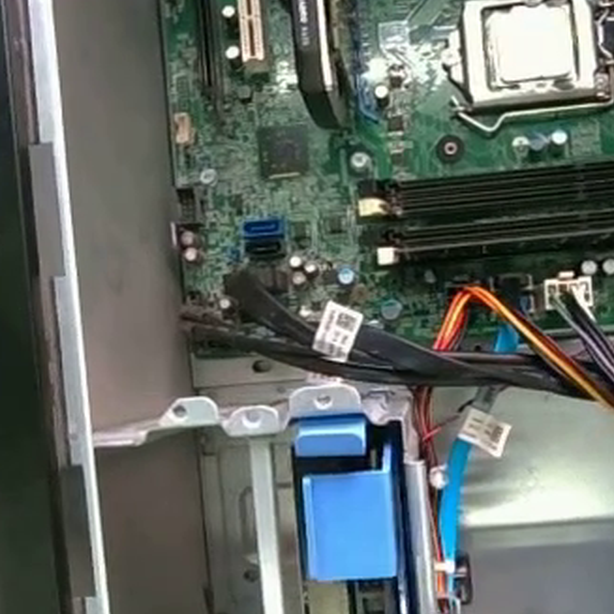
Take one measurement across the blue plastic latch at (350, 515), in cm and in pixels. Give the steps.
True size ≈ 2.6 cm
Endpoints: (348, 474), (354, 579)
Size in the image = √((354 - 348)² + (579 - 474)²) = 105 px
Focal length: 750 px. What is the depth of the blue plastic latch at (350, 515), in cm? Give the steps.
Distance = focal length · true size / size in the image = 750 · 2.6 / 105 = 18.6 cm
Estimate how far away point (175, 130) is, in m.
0.322
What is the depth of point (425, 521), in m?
0.192
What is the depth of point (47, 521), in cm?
16.9
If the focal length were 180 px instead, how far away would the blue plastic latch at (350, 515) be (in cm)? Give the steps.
Distance = focal length · true size / size in the image = 180 · 2.6 / 105 = 4.5 cm
